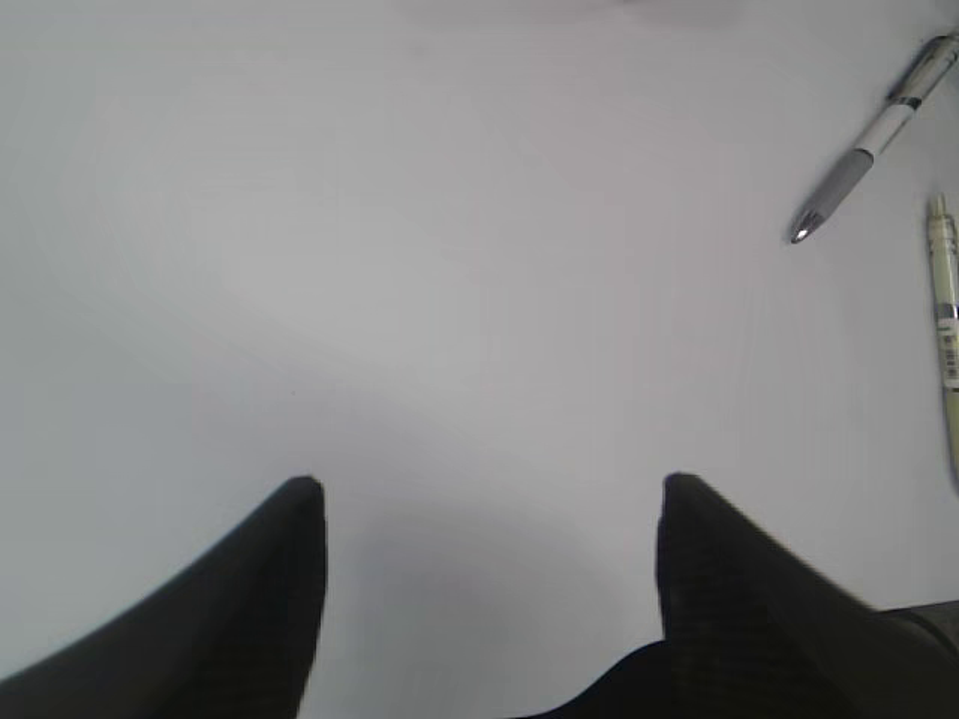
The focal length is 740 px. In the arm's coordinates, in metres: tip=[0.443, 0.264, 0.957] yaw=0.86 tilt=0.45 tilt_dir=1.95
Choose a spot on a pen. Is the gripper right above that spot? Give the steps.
Pen: at (940, 53)
Spot straight below the gripper: (390, 424)
Gap right in the picture: about 0.255 m
Gap up in the picture: about 0.172 m
Picture right, in the arm's axes = (cos(yaw), sin(yaw)) = (cos(0.86), sin(0.86)) = (0.652, 0.758)
Picture up, in the arm's axes = (-sin(yaw), cos(yaw)) = (-0.758, 0.652)
Move = gap right * picture right + gap up * picture up = 0.255 * (0.652, 0.758) + 0.172 * (-0.758, 0.652) = (0.036, 0.305) m
Target = tip + move = (0.443, 0.264) + (0.036, 0.305) = (0.479, 0.569) m
Distance to move = sqrt(0.036^2 + 0.305^2) = 0.307 m
Lined up (within 0.02 m)? 0.307 >= 0.02, so no
